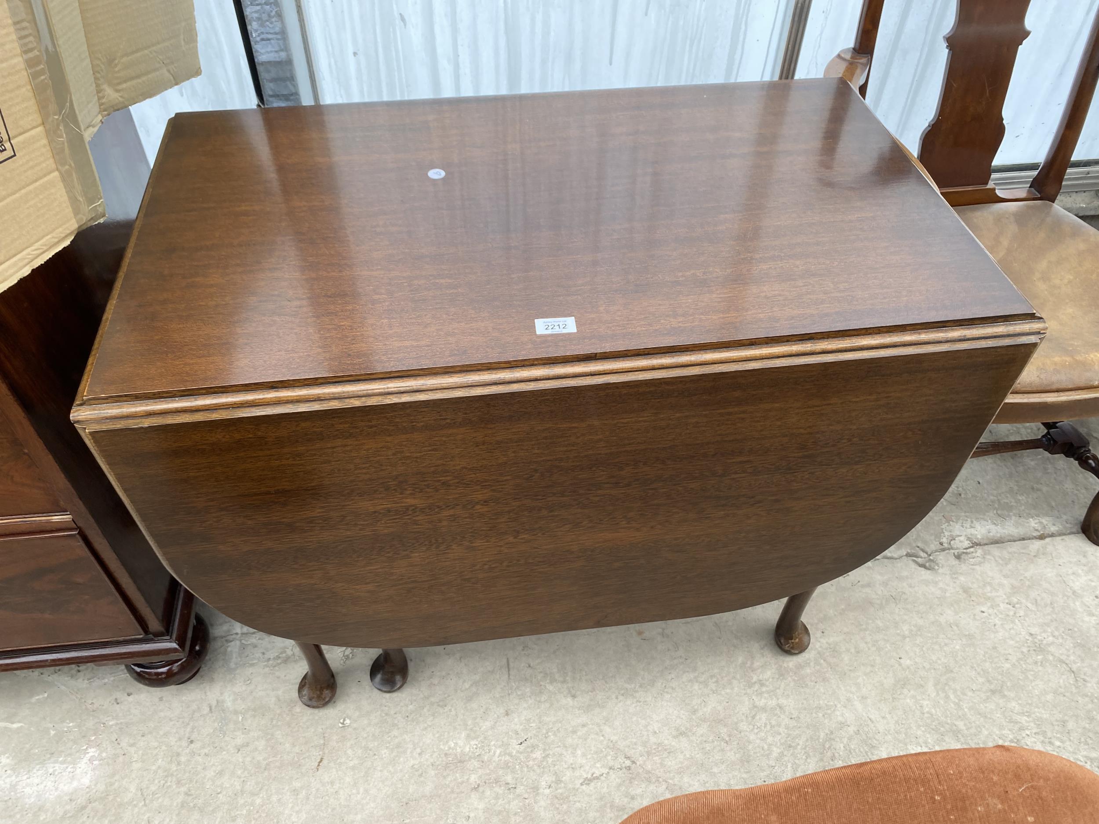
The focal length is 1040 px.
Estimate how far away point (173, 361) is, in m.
0.849
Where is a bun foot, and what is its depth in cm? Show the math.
Location: (176, 666)
Endpoints: (141, 684), (209, 637)
Span in the image = sqrt((209 - 141)^2 + (684 - 637)^2) = 83 px
Real span ≈ 10.1 cm
Distance = focal length * real span / span in the image = 1040 * 10.1 / 83 = 126.6 cm
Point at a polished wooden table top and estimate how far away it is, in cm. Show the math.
Location: (524, 237)
Endpoints: (129, 264), (946, 211)
Span in the image = sqrt((946 - 129)^2 + (264 - 211)^2) = 819 px
Real span ≈ 76.9 cm
Distance = focal length * real span / span in the image = 1040 * 76.9 / 819 = 97.7 cm
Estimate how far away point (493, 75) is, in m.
1.471
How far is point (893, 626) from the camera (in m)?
1.376
